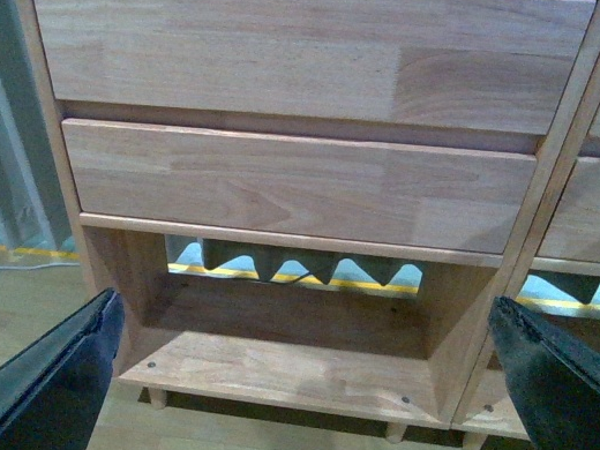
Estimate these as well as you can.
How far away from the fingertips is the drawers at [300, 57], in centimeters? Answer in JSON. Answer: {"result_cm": 40}
